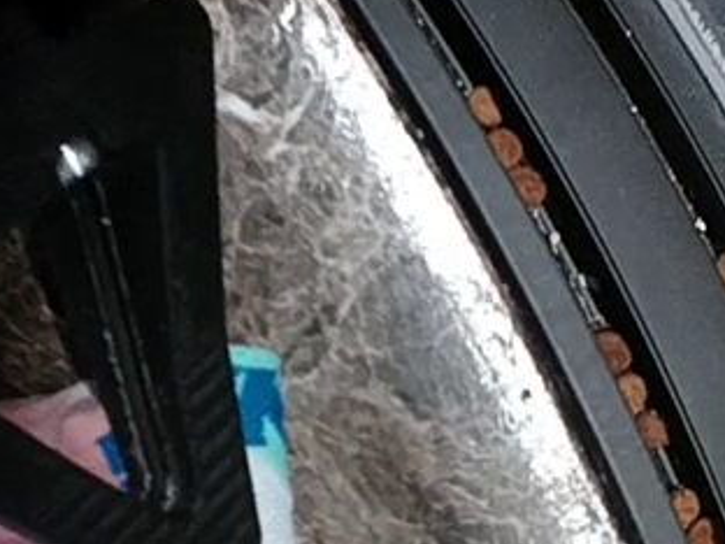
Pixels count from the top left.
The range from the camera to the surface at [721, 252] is 14.7 cm.
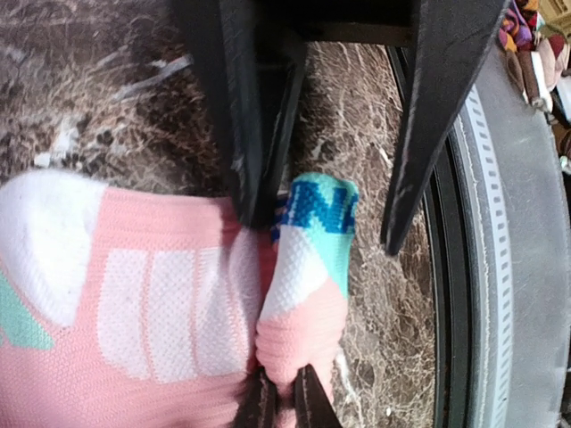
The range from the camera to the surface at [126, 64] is 9.4 cm.
